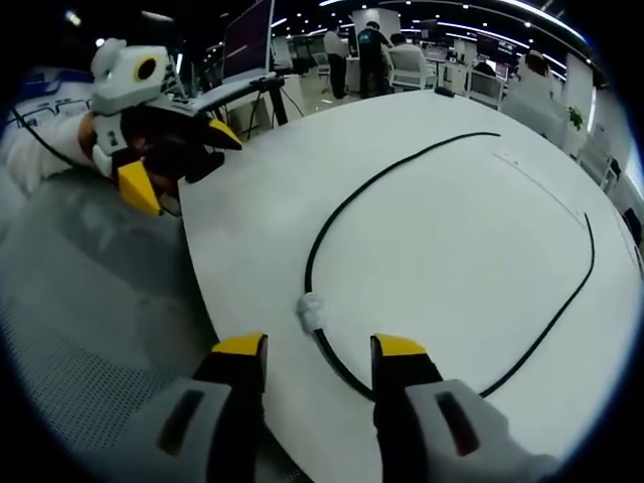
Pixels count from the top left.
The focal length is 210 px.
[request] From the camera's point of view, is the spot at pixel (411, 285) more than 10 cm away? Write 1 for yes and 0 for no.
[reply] 1
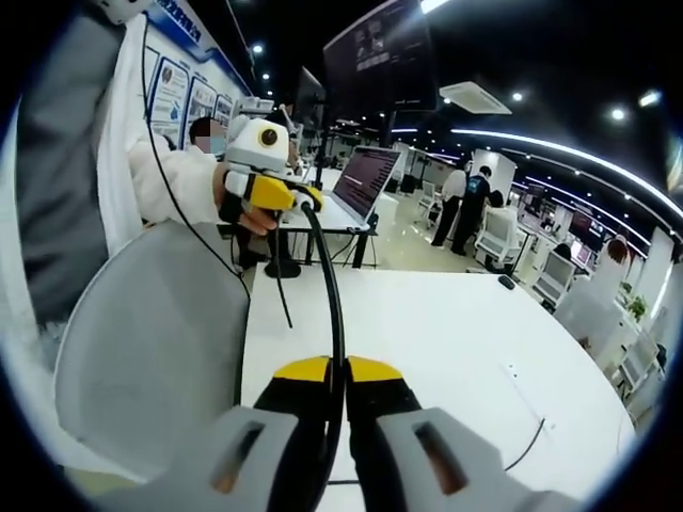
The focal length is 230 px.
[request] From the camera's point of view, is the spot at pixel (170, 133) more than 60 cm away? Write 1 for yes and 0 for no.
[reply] 1
